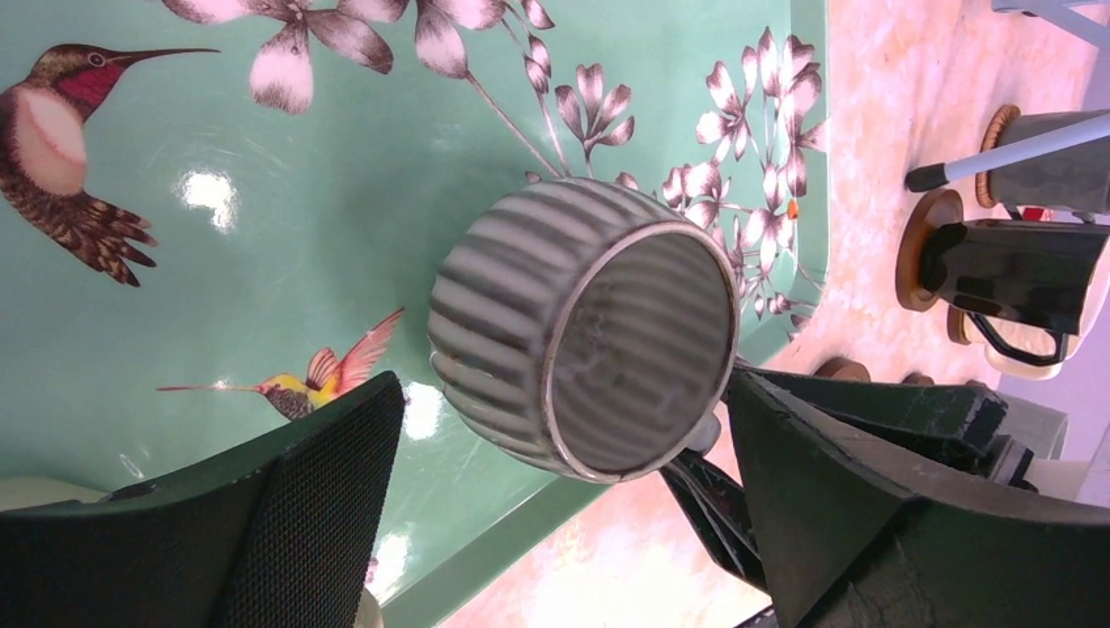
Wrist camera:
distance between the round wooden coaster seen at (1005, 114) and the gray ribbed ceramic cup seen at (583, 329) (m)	0.56
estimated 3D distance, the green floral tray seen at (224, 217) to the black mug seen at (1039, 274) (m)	0.51
